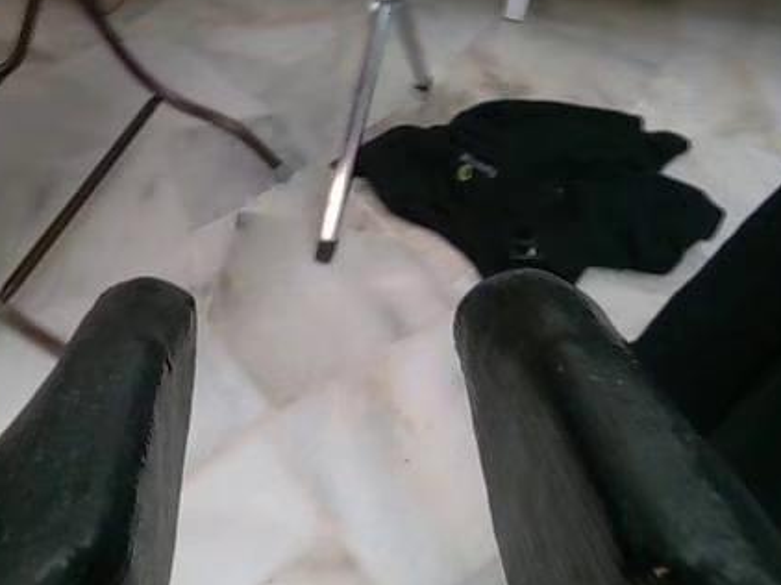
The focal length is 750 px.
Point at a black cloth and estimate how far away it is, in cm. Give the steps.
Pixel: (528, 211)
Opposite edges: (366, 178), (710, 200)
Size in the image = √((710 - 366)² + (200 - 178)²) = 345 px
True size ≈ 47.8 cm
Distance from the camera = focal length × true size / size in the image = 750 × 47.8 / 345 = 103.9 cm
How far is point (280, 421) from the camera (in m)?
0.861
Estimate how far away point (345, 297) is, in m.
0.974
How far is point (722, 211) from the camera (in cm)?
103.6
